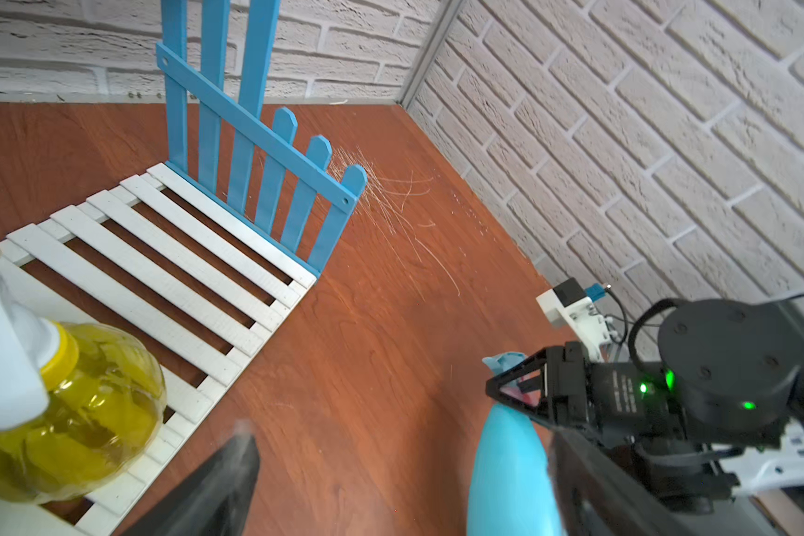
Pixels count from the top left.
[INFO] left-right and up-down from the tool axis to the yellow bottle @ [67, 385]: left by 6 in; down by 1 in
